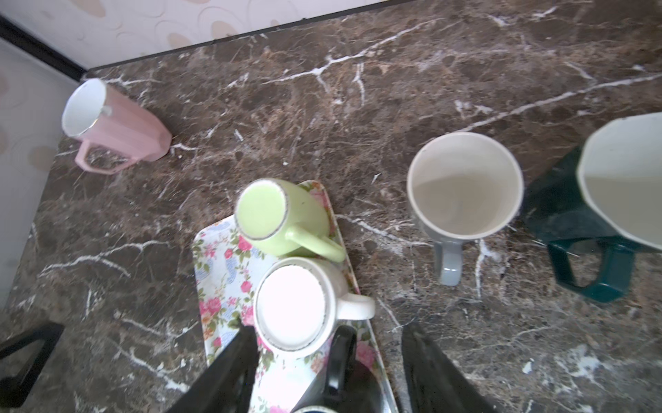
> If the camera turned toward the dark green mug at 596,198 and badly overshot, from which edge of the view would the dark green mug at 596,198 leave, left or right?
left
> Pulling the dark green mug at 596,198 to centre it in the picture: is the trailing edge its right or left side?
right
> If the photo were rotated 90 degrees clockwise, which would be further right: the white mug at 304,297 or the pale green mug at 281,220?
the pale green mug
